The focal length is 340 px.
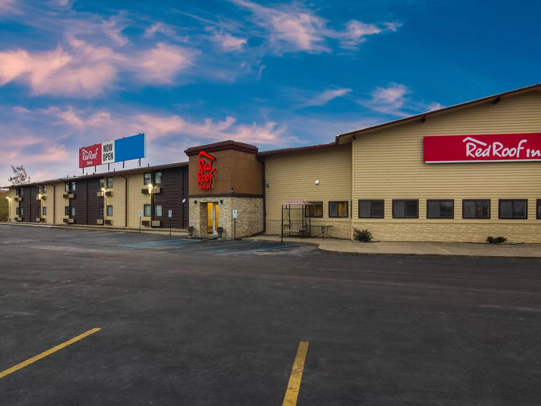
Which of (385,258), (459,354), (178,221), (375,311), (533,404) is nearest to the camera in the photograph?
(533,404)

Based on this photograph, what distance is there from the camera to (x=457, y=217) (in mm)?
19708

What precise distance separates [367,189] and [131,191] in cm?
2655

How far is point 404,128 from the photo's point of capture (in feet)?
67.3

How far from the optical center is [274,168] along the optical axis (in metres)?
26.9

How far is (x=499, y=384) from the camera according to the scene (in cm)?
398

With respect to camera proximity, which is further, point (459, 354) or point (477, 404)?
point (459, 354)

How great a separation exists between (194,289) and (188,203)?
21.0 m

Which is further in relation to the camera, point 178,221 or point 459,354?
point 178,221

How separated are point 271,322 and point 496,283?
7229 mm

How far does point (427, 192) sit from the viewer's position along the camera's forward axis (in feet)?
66.1

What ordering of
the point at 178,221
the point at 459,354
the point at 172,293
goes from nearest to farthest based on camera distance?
1. the point at 459,354
2. the point at 172,293
3. the point at 178,221

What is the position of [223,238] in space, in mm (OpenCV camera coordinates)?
(-3529, 2640, 25063)

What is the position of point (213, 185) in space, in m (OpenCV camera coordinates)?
(-4.38, -1.31, 25.62)

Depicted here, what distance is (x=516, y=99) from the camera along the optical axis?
19.3m

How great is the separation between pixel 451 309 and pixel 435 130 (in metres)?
15.8

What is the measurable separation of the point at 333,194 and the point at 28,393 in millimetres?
21603

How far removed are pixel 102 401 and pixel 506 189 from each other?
72.1ft

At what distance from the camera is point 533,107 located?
19.1 m

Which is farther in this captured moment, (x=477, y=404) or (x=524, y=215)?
(x=524, y=215)

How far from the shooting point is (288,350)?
494cm

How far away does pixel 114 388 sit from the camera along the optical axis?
12.7ft

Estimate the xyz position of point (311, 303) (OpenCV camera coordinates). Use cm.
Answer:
(92, 224, 743)
